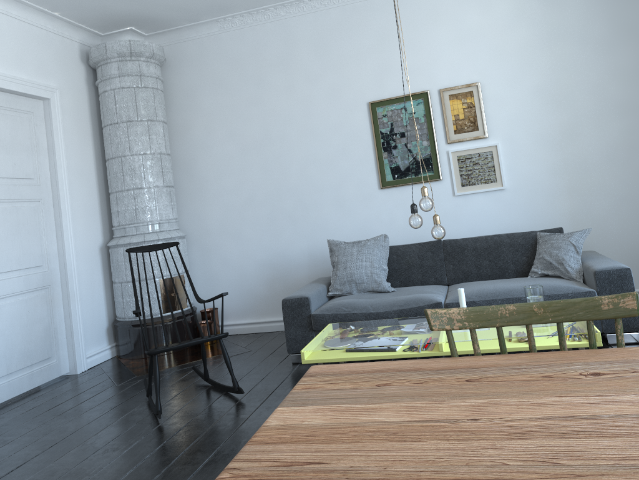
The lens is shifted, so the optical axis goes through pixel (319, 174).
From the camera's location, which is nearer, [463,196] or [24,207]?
[24,207]

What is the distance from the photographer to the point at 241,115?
214 inches

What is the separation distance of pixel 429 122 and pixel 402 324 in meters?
7.20

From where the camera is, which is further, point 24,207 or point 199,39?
point 199,39

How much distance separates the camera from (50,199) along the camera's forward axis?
470 centimetres

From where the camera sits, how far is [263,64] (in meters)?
5.40

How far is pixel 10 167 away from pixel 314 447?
4.23 meters

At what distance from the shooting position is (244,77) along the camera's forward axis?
215 inches

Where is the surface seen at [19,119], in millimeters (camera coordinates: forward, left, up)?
(4489, 2449, 446)

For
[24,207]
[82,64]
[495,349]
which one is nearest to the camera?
[495,349]

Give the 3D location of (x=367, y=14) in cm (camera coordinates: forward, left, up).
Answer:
(515, -45, 149)

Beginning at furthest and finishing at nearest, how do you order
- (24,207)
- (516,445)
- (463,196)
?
1. (463,196)
2. (24,207)
3. (516,445)

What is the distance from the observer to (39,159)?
4629mm

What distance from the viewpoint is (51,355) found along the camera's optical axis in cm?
445

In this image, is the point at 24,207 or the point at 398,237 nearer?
the point at 24,207

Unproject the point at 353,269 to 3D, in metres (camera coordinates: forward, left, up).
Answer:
(4.39, -0.27, -0.76)

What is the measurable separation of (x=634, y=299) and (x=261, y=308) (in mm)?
4444

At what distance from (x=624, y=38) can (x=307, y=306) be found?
340 cm

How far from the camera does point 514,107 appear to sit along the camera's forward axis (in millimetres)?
4783

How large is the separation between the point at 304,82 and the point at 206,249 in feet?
6.31

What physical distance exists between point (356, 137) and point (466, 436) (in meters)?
4.35

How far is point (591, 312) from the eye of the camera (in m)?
1.24

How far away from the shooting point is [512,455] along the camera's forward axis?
2.56 ft
